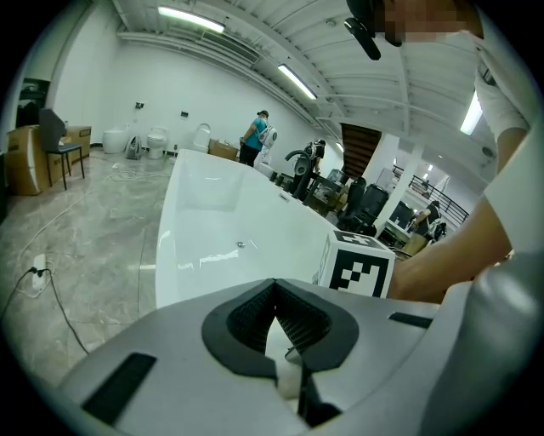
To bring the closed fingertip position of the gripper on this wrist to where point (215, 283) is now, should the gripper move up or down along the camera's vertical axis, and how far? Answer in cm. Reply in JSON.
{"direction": "down", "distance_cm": 27.5}

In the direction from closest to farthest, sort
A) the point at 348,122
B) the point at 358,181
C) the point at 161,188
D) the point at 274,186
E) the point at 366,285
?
the point at 366,285, the point at 274,186, the point at 161,188, the point at 358,181, the point at 348,122

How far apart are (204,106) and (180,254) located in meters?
3.44

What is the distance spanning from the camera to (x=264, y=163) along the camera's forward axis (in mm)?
3975

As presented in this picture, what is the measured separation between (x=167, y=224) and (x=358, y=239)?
32.4cm

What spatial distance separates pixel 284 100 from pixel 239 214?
3.83 metres

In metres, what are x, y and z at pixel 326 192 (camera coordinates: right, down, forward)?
(1.478, -0.727, 3.405)

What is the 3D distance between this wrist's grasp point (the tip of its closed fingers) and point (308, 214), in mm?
648

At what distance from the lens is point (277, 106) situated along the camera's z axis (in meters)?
3.12

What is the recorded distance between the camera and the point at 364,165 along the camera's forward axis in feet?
12.46

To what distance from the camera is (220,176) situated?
1.14 meters

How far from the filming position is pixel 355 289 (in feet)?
0.33

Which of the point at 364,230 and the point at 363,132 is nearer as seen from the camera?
the point at 364,230

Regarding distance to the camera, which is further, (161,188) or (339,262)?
(161,188)

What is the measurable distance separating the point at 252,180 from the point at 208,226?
56.4 centimetres

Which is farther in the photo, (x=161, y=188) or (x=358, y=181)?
(x=358, y=181)

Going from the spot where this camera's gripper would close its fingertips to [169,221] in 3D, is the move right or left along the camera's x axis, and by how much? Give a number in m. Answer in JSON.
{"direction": "left", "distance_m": 0.225}

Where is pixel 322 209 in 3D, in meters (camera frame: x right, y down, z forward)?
(1.224, -0.227, 3.112)

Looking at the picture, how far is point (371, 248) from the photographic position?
10.4 cm

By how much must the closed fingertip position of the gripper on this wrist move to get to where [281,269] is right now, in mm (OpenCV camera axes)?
(43, 272, 674)

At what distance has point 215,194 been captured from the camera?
1.14 metres

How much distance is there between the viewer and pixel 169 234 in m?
0.20

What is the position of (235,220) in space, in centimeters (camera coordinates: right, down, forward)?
(-34.4, 2.6, 114.5)

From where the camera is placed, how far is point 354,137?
129.35 inches

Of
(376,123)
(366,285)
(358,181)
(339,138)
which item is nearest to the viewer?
(366,285)

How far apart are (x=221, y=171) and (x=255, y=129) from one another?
5.803 feet

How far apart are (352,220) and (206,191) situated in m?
2.20
